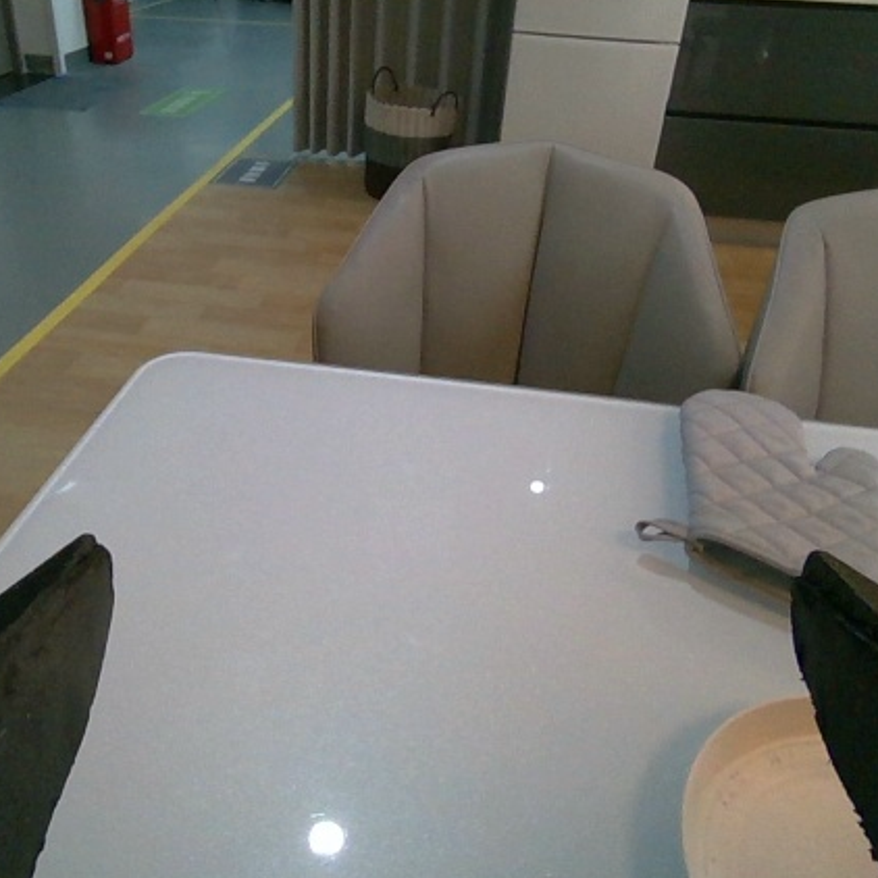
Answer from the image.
the plate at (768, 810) target offset from the fingertips (m): 0.201 to the right, 0.337 down, 0.189 forward
